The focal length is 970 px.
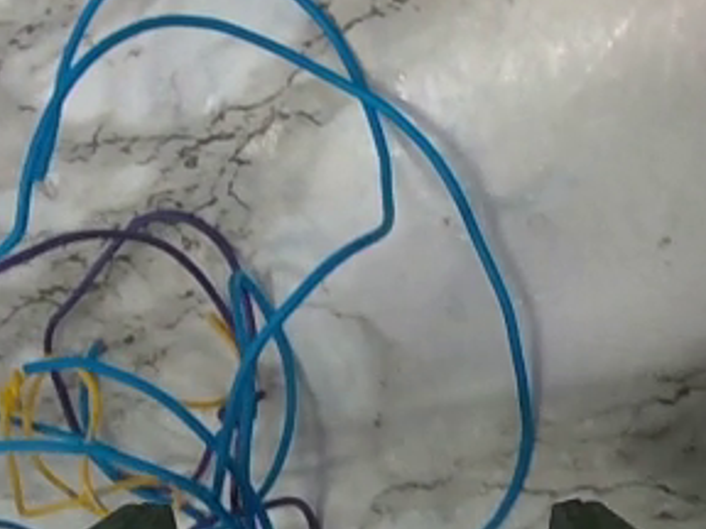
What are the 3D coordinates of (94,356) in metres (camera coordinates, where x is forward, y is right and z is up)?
(0.220, -0.058, -0.021)

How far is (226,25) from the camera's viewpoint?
183mm

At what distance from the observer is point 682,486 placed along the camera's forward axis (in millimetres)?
155

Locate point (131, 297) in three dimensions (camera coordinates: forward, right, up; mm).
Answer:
(210, -47, -8)

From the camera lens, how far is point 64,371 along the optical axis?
0.225 metres

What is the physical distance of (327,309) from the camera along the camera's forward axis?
0.605 ft

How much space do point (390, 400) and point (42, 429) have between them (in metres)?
0.099

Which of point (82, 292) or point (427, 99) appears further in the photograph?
point (82, 292)

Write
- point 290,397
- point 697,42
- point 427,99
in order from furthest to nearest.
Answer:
point 290,397
point 427,99
point 697,42

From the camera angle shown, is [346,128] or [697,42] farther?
[346,128]

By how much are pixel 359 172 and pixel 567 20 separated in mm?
45

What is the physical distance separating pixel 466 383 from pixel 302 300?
1.44 inches

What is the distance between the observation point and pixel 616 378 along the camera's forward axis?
0.157m

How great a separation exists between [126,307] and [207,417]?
3.0 cm

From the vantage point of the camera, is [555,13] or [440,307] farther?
[440,307]

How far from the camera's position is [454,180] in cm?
16.6

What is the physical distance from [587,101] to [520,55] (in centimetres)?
1.3

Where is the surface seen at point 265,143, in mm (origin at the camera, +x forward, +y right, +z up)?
(184, -16, 22)

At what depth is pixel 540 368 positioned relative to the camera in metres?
0.164

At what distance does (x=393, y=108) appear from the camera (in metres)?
0.168

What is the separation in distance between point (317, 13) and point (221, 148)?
1.28 inches

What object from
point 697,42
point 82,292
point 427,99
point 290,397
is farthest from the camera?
point 82,292

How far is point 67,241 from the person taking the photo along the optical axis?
0.216 m
